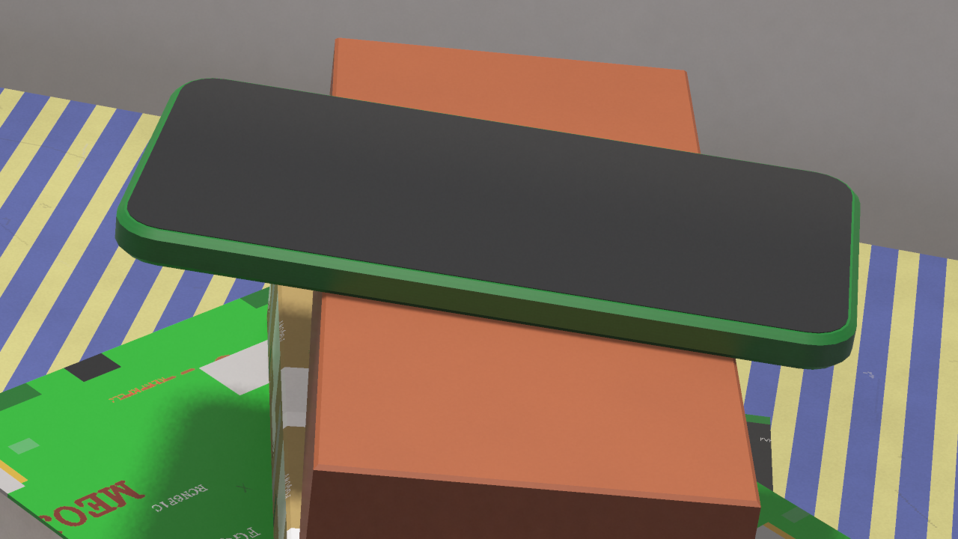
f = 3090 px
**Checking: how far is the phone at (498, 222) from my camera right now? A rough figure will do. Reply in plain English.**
Looks like 623 mm.

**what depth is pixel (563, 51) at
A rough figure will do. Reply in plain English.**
It's roughly 993 mm from the lens.

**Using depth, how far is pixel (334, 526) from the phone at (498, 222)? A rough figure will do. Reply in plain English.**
About 89 mm.

